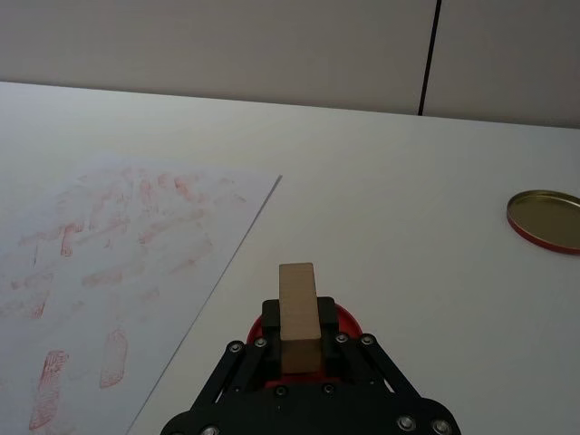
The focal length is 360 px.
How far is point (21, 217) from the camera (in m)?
0.313
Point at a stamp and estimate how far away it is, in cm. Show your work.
Position in the image: (298, 313)
Endpoints: (298, 263), (302, 373)
Apparent size = sqrt((302 - 298)**2 + (373 - 263)**2) = 110 px
Actual size ~ 5.3 cm
Depth = focal length * actual size / apparent size = 360 * 5.3 / 110 = 17.3 cm
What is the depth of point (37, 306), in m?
0.239
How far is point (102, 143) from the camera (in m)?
0.406
